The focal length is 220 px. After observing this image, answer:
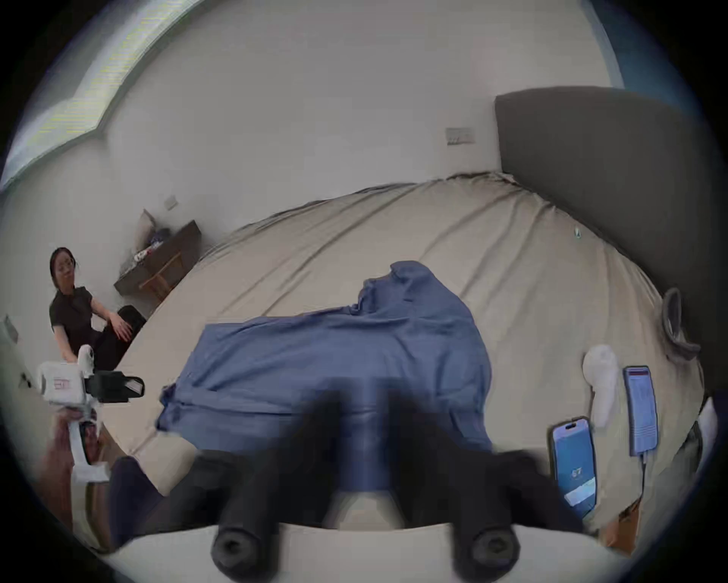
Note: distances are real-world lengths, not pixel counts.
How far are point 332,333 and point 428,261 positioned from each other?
29.5cm

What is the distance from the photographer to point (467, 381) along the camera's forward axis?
27.4 centimetres

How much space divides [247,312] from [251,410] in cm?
31.1

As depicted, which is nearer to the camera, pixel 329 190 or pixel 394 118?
pixel 394 118

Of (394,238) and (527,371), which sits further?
(394,238)

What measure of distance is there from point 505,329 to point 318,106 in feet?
4.39

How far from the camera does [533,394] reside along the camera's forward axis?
0.23 meters

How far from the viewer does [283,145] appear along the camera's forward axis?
104.3cm

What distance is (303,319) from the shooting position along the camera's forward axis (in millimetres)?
450

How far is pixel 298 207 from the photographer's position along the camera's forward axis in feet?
4.25

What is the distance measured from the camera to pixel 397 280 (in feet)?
1.56

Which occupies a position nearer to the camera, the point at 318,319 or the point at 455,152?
the point at 318,319

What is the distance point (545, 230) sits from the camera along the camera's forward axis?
50.9 centimetres

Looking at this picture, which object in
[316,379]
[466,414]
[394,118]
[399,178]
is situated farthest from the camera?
[399,178]

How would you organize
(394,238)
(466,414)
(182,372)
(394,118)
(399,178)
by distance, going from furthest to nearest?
(399,178), (394,118), (394,238), (182,372), (466,414)

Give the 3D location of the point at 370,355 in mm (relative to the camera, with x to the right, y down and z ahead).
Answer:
(11, 107, 351)

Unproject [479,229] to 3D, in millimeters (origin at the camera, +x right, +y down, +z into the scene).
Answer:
(355, -191, 584)

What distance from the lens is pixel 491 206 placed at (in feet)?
2.29

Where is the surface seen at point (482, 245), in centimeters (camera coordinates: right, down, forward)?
(32.2, -12.5, 52.0)

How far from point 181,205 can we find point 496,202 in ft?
6.98

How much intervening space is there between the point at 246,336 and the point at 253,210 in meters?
1.21

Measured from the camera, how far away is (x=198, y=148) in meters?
0.98

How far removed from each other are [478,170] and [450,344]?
4.109 ft
